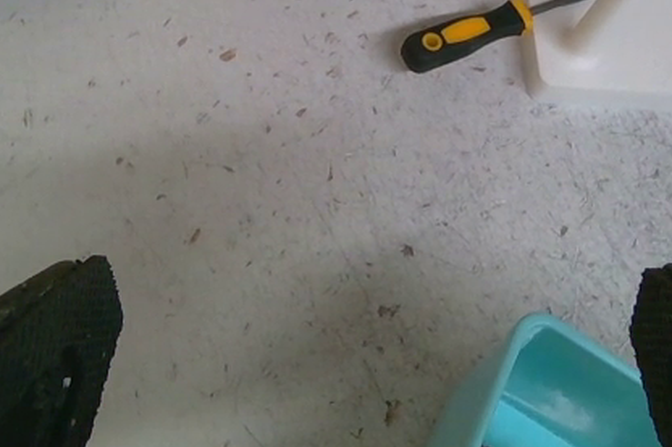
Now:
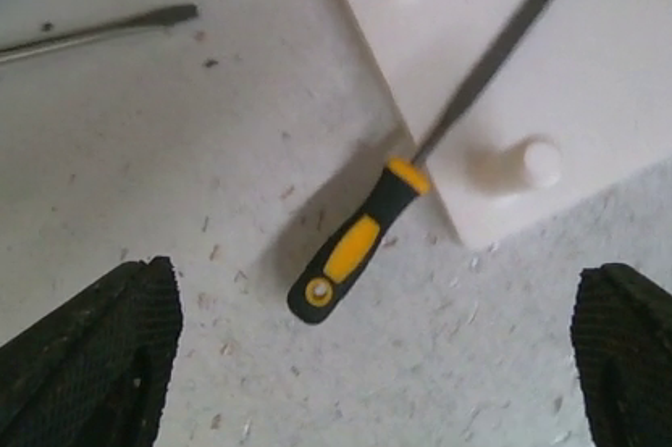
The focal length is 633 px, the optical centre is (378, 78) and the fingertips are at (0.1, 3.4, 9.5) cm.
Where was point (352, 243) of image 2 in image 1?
[468, 26]
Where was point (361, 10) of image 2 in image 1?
out of view
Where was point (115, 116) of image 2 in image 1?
out of view
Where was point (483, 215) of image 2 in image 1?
[560, 67]
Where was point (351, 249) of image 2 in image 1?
[466, 28]
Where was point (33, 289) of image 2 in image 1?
out of view
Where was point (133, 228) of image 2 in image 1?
out of view
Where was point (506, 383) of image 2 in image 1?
[529, 197]
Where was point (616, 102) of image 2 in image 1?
out of view
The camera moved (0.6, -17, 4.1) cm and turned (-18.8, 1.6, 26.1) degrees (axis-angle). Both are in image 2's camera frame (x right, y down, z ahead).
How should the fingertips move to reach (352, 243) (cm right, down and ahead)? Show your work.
Match in image 1: (468, 26)
Lens distortion: small
With the camera's turn undone = (468, 26) rotated by (18.8, -1.6, -26.1) degrees = (373, -224)
Parallax in y = -224 - 243 = -467 px
Pixels from centre = -224 - 78 = -302 px
Depth = (focal length * move down - pixels from centre * move ahead) / parallax = (633 * (-17) - (-302) * 4.1) / (-467) = (-10761 - (-1238.2)) / (-467) = -9522.8 / (-467) = 20.4 cm
Right of the camera = (x - centre x) * depth / focal length = (352 - 378) * 20.4 / 633 = -0.8 cm
Down from the camera = (y - centre y) * depth / focal length = (243 - 78) * 20.4 / 633 = 5.3 cm
From the fingertips = (right, down, depth) - fingertips = (-0.8, 5.3, 20.4) - (0.1, 3.4, 9.5) = (-0.9, 1.9, 10.9) cm
Would the fingertips close on that exact spot? no
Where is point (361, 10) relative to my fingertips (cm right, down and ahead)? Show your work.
Match in image 1: out of view, so can't triangulate
Depth: about 23.2 cm
Right of the camera = (x - centre x) * depth / focal length = (361 - 378) * 23.2 / 633 = -0.6 cm
Down from the camera = (y - centre y) * depth / focal length = (10 - 78) * 23.2 / 633 = -2.5 cm
From the fingertips = (right, down, depth) - fingertips = (-0.6, -2.5, 23.2) - (0.1, 3.4, 9.5) = (-0.7, -5.9, 13.7) cm
Would the fingertips close on that exact spot? no
